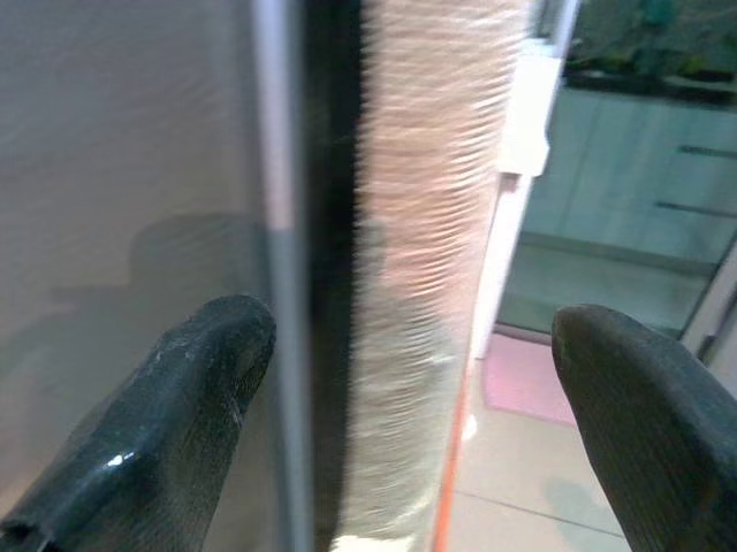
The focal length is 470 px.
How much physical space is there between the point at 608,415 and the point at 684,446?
1.9 cm

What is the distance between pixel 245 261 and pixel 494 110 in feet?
0.19

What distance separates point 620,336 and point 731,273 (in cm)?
135.3

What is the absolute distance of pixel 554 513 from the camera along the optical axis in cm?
93.6

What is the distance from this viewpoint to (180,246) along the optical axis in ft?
0.34

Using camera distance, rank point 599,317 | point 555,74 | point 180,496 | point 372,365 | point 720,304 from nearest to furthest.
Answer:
point 180,496, point 599,317, point 372,365, point 555,74, point 720,304

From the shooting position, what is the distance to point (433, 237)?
0.316 feet

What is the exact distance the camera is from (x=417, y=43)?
78mm

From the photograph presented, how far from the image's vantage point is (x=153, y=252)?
0.355 ft

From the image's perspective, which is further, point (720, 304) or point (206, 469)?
point (720, 304)

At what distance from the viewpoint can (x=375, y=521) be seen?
152 mm

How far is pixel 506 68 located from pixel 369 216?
0.122 feet

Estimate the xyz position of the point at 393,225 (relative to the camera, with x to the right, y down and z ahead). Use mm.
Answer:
(5, -10, 94)

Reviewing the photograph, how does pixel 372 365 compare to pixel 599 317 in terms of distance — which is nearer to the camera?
pixel 599 317

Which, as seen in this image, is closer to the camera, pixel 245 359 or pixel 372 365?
pixel 245 359

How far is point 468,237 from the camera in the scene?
0.328 feet

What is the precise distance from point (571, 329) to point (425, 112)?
0.168 feet

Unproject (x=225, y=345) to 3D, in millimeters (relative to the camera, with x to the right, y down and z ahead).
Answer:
(-24, 12, 80)

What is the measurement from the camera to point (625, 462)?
0.07 metres

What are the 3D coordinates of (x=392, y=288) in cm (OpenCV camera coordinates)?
(0.5, 0.2, 10.0)

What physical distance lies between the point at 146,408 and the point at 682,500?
7.2 centimetres

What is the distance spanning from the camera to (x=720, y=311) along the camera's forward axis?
3.932ft

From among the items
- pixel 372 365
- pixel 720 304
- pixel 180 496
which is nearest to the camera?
pixel 180 496
